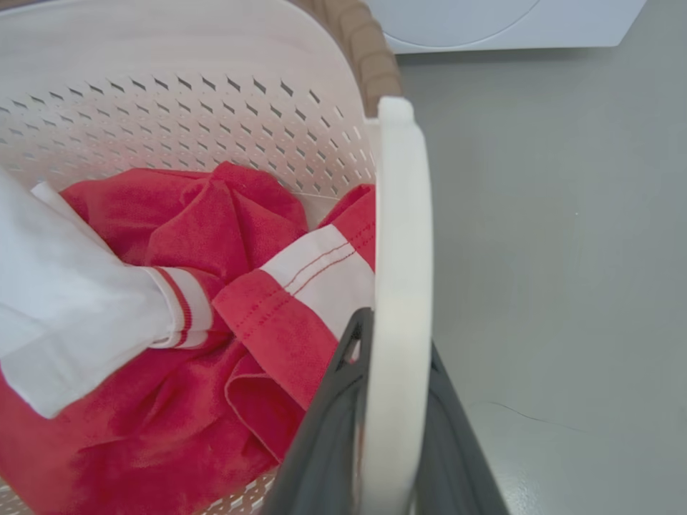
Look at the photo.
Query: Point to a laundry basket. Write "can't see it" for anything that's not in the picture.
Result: (137, 72)
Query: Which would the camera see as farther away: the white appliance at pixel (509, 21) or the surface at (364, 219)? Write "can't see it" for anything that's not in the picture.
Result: It's the white appliance at pixel (509, 21).
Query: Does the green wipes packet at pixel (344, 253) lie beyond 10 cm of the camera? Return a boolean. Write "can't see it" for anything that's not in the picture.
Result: can't see it
